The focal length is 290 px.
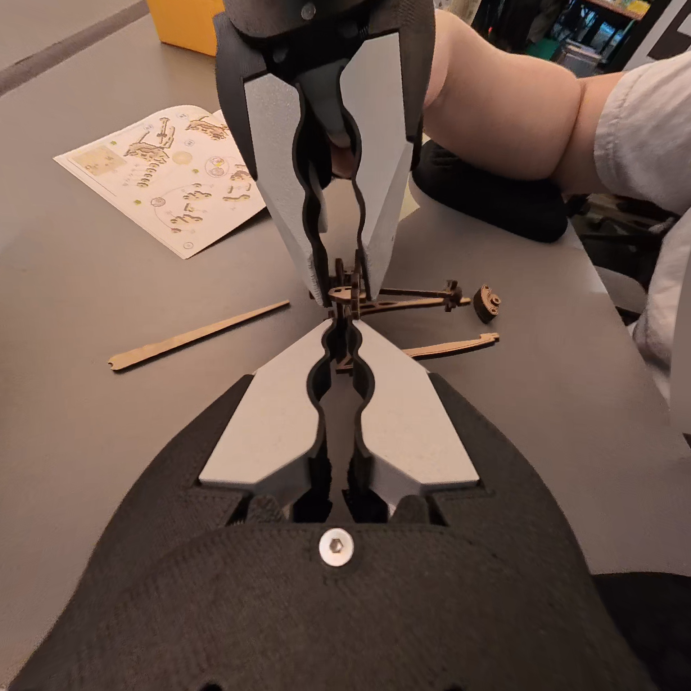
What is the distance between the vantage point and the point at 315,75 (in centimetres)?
13.5

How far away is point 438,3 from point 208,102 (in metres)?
1.117

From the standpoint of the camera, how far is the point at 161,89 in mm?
304

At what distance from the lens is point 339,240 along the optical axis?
0.247 m

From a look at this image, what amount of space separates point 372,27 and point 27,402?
0.734 feet

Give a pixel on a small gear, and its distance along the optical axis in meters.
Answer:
(487, 304), 0.229 meters

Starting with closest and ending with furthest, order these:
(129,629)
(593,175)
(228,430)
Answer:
(129,629), (228,430), (593,175)

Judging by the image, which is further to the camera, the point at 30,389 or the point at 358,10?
the point at 30,389

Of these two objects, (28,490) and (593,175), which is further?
(593,175)

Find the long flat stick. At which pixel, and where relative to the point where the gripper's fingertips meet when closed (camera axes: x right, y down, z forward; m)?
(198, 336), offset (-0.086, 0.009, 0.018)

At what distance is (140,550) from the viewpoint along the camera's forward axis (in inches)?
2.10

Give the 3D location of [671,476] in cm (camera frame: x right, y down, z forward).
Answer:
(22.2, 8.9, 19.8)

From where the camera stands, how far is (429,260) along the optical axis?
0.259m

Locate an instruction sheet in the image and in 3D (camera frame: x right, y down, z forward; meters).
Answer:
(164, 179), at (-0.144, -0.132, 0.230)

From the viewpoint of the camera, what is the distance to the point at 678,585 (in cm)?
15.0

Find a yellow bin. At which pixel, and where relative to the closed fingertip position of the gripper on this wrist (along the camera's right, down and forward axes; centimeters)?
[183,22], offset (-19.0, -36.6, 18.8)

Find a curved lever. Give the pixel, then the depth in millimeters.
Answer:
(448, 346), 141 millimeters

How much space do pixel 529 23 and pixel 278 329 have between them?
2.637m

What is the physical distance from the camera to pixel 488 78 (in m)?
0.247

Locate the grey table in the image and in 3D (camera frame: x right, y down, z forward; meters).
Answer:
(93, 430), at (-0.120, 0.040, 0.138)

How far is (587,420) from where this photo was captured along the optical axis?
20.7cm

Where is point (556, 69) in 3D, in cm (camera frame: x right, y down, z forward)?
(19.7, -25.7, 27.1)

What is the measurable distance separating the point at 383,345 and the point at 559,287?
0.266 m
